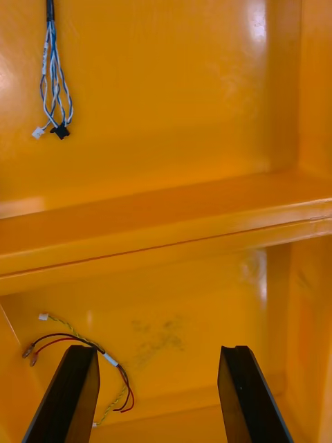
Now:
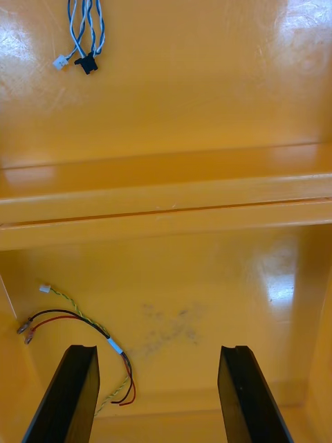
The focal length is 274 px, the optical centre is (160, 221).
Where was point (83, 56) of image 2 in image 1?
[56, 126]
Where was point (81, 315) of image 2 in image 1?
[77, 336]
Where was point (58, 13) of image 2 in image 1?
[33, 94]
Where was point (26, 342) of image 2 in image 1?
[31, 364]
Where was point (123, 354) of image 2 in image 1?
[119, 366]
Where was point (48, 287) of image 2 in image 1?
[46, 315]
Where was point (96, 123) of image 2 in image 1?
[73, 176]
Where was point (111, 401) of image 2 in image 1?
[113, 409]
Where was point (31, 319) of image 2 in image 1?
[33, 344]
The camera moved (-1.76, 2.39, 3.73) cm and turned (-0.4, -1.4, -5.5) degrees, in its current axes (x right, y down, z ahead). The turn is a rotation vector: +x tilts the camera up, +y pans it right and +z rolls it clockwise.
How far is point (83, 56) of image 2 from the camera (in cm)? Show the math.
In image 1: (56, 126)
Lens distortion: small
With the camera's turn undone = (56, 126) rotated by (0.4, 1.4, 5.5) degrees = (73, 116)
Disparity in y = 116 - 56 = 60 px
Pixels from centre = 116 - 221 = -105 px
Depth = (focal length * move down - pixels from centre * move ahead) / disparity = (274 * 2.39 - (-105) * 3.73) / 60 = (654.86 - (-391.65)) / 60 = 1046.51 / 60 = 17.4 cm
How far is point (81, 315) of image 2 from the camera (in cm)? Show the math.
In image 1: (77, 336)
Lens distortion: small
With the camera's turn undone = (77, 336) rotated by (0.4, 1.4, 5.5) degrees = (74, 325)
Disparity in y = 325 - 315 = 10 px
Pixels from centre = 325 - 221 = 104 px
Depth = (focal length * move down - pixels from centre * move ahead) / disparity = (274 * 2.39 - 104 * 3.73) / 10 = (654.86 - 387.92) / 10 = 266.94 / 10 = 26.7 cm
